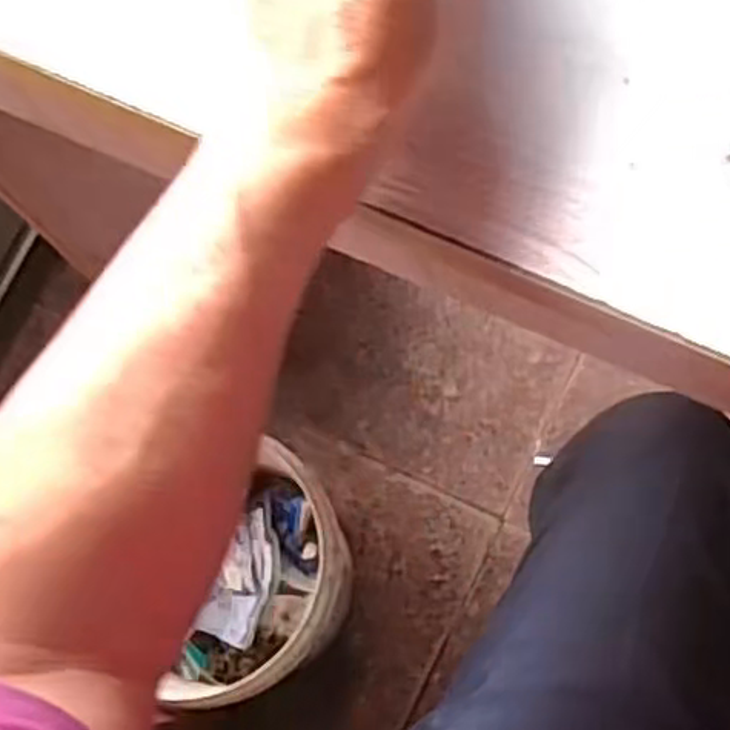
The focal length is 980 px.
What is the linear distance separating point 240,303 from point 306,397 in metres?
0.841

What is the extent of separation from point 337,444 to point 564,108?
802 mm

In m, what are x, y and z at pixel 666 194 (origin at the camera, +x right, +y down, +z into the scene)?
(0.121, -0.066, 0.394)

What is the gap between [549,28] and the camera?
1.376ft

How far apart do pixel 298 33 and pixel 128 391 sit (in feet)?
0.445

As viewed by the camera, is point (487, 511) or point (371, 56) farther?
point (487, 511)

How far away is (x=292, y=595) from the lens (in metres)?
1.028

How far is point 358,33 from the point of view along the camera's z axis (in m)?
0.353

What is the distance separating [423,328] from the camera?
1203 millimetres

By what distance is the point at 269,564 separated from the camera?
1.030 meters

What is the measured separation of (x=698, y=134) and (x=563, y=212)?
0.063 metres

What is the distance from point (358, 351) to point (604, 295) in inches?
32.13

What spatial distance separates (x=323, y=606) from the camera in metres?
0.883

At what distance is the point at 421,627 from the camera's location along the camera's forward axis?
1099 millimetres

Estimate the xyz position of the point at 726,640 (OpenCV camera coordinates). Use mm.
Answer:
(222, 169, 561)

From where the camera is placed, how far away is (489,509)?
44.32 inches

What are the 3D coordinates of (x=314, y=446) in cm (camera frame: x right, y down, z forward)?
(-5.7, 10.1, 117.6)

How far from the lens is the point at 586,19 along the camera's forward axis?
42.1cm

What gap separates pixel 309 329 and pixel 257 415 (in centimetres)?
83.2
